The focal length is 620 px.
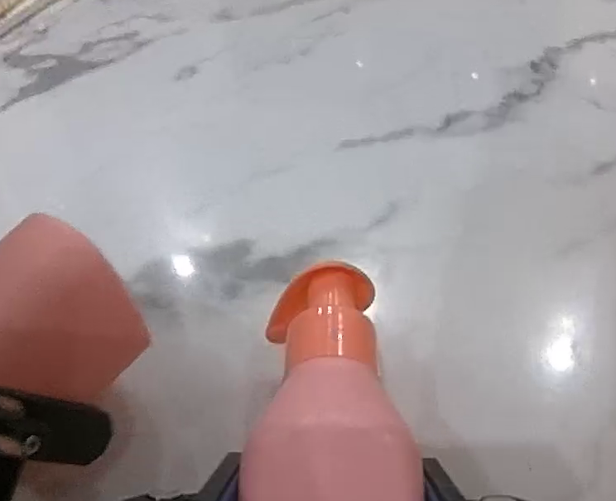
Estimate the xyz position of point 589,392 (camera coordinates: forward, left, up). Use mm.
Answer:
(190, -94, -46)

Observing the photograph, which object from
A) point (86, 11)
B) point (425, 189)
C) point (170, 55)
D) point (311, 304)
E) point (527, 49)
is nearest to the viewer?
point (311, 304)

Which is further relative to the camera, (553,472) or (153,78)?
(153,78)

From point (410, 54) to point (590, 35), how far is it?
14.7cm

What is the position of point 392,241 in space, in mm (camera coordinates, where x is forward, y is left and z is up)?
(256, -35, 4)

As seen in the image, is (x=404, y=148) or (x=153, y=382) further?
(x=404, y=148)

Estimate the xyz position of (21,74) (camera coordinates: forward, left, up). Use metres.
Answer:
(0.466, 0.237, 0.152)

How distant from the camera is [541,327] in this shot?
0.214 m

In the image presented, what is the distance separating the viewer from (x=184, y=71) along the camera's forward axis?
0.410 m

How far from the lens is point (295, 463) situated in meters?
0.115

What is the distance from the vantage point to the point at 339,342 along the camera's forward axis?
0.143 meters

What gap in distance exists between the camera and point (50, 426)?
150 mm

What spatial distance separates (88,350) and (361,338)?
0.079 meters

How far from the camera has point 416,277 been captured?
239 mm

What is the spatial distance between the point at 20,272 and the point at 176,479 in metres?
0.081

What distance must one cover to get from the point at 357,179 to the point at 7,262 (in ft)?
0.567

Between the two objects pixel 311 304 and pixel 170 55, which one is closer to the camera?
pixel 311 304

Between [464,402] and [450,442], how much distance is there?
16mm

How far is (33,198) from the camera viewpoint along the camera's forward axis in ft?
1.041

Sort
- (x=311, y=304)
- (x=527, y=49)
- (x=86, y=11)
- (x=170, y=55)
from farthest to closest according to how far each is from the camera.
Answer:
(x=86, y=11), (x=170, y=55), (x=527, y=49), (x=311, y=304)

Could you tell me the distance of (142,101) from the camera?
15.11 inches

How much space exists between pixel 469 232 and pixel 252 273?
91mm

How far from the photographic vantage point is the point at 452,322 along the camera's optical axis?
0.220m
